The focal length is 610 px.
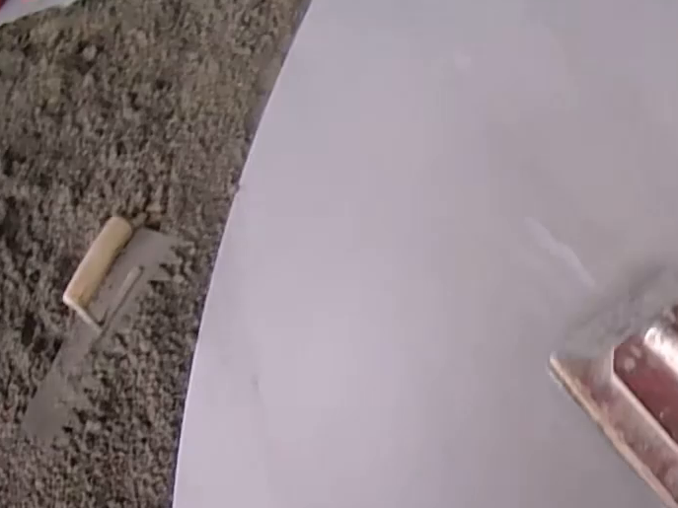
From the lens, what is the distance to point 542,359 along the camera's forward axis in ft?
1.751

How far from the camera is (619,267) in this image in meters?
0.590

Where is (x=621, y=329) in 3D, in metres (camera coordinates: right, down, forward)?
(0.247, 0.064, 0.491)

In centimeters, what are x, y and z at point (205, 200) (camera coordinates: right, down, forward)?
(-16.7, -6.9, 73.8)

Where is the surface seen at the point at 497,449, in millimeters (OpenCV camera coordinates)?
(138, 174, 507)

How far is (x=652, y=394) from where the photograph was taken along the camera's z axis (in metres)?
0.433

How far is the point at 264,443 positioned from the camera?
56.1 cm

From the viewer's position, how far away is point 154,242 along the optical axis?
720mm

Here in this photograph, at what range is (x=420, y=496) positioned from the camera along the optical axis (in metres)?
0.507

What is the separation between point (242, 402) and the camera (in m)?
0.590

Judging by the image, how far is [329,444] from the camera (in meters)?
0.548

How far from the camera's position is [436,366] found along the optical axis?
0.558 metres
